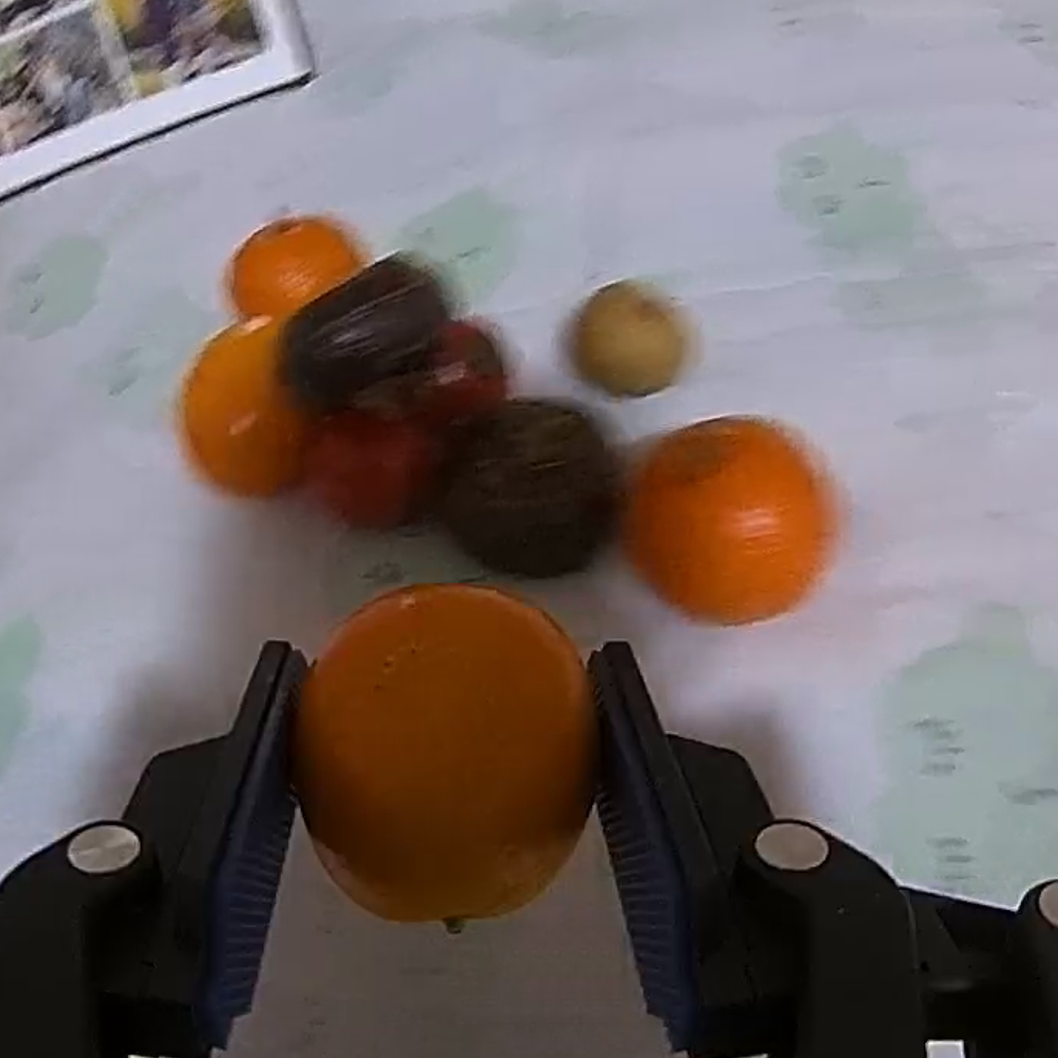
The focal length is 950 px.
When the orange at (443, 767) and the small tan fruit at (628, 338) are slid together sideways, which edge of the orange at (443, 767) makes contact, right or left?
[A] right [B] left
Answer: A
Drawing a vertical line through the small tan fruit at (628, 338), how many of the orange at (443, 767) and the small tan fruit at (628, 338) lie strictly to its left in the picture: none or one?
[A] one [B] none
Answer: A
